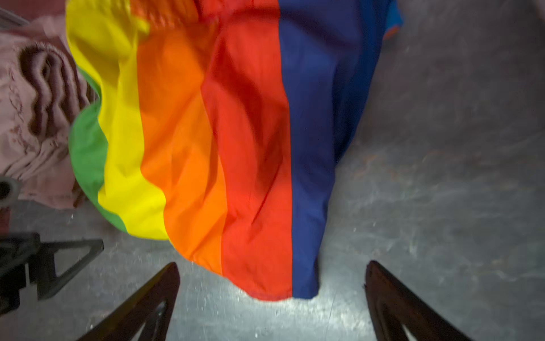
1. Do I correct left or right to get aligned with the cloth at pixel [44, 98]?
left
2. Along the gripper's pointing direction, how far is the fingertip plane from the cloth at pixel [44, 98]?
26.2 cm
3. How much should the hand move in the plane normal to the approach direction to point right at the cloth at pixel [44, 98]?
35.8 cm to the left and 3.9 cm up
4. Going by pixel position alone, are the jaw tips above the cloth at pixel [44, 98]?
no
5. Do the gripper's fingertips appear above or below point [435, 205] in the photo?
below
